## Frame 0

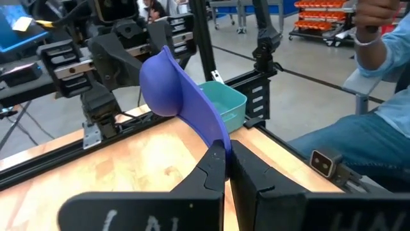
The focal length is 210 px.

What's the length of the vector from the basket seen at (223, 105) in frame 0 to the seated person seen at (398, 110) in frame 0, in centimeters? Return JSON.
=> {"estimate_cm": 56}
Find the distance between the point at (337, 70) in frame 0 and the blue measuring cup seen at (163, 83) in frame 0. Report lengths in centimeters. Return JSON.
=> {"estimate_cm": 294}
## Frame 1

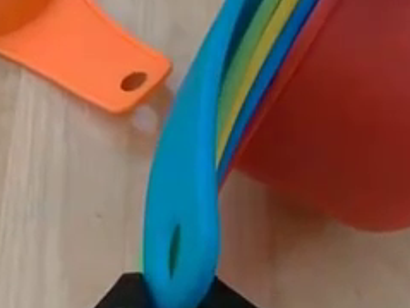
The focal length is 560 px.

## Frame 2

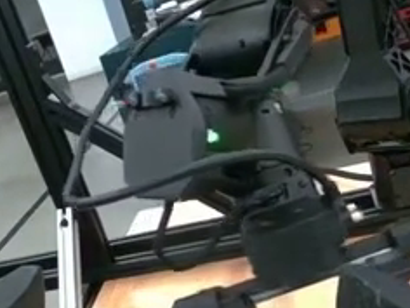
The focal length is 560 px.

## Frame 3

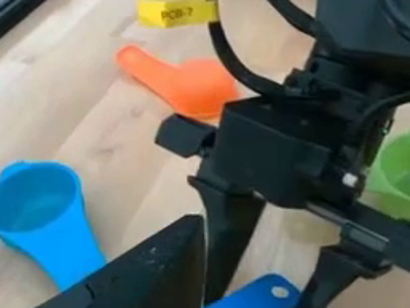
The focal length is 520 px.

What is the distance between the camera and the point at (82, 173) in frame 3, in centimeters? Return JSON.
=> {"estimate_cm": 44}
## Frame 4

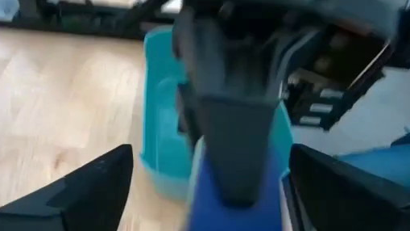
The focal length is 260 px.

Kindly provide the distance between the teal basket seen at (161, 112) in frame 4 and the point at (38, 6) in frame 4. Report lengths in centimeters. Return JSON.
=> {"estimate_cm": 26}
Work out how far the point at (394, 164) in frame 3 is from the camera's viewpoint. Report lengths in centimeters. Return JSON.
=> {"estimate_cm": 37}
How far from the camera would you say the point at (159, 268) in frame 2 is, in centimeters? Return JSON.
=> {"estimate_cm": 67}
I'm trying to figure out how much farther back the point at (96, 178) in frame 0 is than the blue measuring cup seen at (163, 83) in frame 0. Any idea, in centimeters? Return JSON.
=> {"estimate_cm": 37}
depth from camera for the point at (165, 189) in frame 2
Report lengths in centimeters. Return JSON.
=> {"estimate_cm": 33}
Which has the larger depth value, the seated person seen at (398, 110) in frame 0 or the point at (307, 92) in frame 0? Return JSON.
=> {"estimate": "point at (307, 92) in frame 0"}
